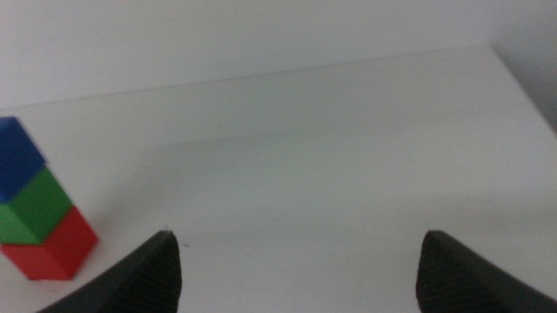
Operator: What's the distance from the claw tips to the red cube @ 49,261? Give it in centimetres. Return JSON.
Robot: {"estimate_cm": 31.6}
